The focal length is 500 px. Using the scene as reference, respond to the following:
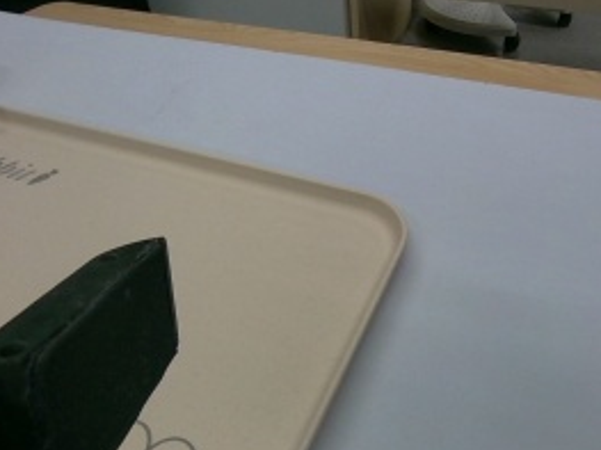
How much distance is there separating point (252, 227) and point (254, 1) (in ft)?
4.782

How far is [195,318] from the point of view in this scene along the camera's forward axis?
0.253m

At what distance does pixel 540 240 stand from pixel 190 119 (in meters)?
0.272

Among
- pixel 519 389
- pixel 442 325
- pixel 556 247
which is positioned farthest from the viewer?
pixel 556 247

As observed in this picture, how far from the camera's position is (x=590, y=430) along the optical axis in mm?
189

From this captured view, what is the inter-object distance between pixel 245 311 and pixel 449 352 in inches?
3.98

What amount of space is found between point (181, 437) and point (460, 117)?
28.4 centimetres

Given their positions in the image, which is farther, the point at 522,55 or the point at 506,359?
the point at 522,55

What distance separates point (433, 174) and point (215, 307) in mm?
161

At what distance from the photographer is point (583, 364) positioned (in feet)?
0.687

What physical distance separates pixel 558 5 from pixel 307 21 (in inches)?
28.41

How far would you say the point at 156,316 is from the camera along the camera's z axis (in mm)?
86

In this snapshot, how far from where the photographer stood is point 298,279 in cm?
26.3

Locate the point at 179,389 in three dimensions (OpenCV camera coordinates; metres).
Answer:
(-0.052, 0.072, 0.226)

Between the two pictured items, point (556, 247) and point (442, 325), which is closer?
point (442, 325)

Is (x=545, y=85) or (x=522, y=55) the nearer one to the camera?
(x=545, y=85)

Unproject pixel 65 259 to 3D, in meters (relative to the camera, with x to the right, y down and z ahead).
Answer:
(-0.131, 0.019, 0.296)

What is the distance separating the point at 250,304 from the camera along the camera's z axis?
0.838 ft

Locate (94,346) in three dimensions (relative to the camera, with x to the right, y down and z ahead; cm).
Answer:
(-2.7, 1.6, 7.1)

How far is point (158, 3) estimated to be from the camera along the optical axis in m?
1.744

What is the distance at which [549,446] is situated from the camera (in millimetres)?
187

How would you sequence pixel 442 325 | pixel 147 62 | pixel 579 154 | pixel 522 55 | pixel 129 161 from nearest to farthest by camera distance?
1. pixel 442 325
2. pixel 579 154
3. pixel 129 161
4. pixel 147 62
5. pixel 522 55

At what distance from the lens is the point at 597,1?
3.791ft
